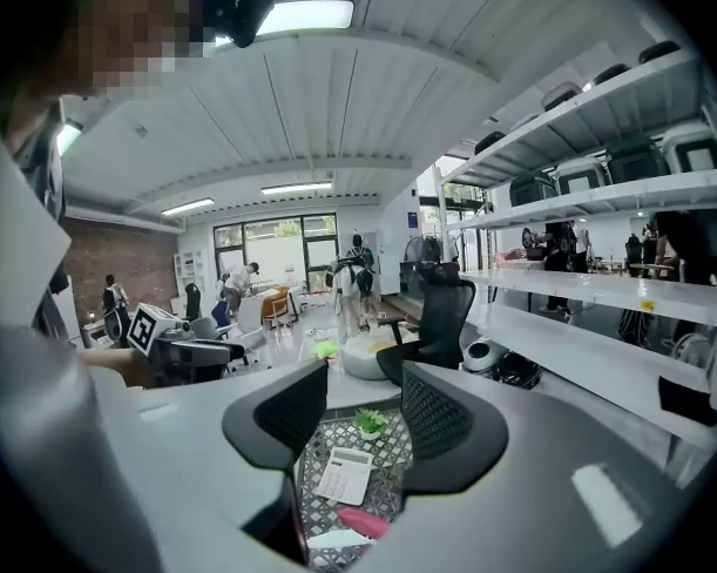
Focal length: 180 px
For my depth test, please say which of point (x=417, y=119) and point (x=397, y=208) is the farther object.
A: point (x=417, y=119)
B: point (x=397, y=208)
B
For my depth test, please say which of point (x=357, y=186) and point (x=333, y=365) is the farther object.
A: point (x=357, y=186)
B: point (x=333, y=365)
A
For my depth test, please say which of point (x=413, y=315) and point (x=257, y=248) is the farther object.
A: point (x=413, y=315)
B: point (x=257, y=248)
B
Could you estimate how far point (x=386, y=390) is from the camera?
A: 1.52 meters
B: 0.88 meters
A
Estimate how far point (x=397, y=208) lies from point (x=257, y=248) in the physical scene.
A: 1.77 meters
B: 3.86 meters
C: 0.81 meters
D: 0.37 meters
B
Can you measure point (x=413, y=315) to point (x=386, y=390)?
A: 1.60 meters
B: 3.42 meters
A
